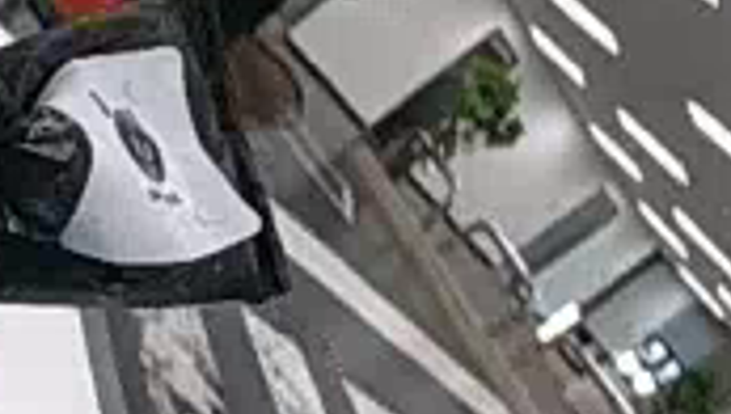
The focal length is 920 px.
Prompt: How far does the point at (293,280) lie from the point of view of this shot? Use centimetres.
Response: 436.4

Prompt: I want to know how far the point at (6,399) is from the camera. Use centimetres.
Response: 50.1

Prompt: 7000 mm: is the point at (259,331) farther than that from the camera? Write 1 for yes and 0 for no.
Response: 0

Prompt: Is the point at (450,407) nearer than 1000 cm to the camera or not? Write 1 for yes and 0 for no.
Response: 1

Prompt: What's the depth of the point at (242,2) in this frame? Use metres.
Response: 2.059

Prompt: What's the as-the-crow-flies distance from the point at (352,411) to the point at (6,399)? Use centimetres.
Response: 333.0

